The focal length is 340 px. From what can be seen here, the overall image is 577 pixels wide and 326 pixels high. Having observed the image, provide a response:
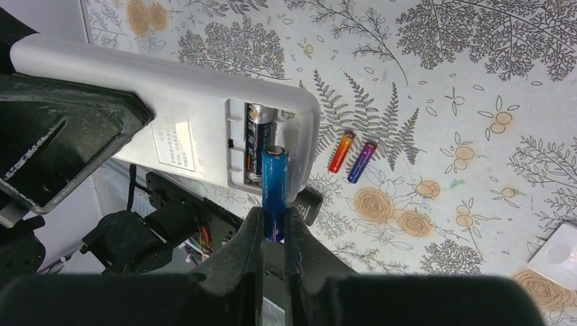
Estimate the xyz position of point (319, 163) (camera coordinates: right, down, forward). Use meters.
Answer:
(0.031, 0.001, 0.348)

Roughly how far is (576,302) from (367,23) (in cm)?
27.0

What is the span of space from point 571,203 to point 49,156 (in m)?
0.323

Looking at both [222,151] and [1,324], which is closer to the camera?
[1,324]

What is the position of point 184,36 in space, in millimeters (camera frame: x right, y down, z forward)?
(-120, -146, 384)

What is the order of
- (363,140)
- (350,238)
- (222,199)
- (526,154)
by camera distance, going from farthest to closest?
(222,199) → (350,238) → (363,140) → (526,154)

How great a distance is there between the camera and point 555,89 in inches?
8.63

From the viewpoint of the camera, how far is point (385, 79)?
0.277 m

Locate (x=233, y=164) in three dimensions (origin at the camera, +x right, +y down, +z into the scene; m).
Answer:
(-0.024, 0.001, 0.146)

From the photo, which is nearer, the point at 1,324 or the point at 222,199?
the point at 1,324

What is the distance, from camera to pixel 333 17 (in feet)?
0.921

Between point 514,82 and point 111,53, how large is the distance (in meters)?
0.243

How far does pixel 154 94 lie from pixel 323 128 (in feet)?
0.708

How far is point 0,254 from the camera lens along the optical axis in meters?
0.232

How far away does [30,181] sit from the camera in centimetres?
15.4

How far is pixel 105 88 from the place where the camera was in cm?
13.3

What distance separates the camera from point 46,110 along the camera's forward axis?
0.445ft

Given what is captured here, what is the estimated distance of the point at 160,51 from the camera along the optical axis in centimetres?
41.8

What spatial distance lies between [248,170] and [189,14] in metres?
0.290

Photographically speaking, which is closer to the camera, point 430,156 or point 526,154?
point 526,154

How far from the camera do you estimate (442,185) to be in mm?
284

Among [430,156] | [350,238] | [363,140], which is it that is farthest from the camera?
[350,238]
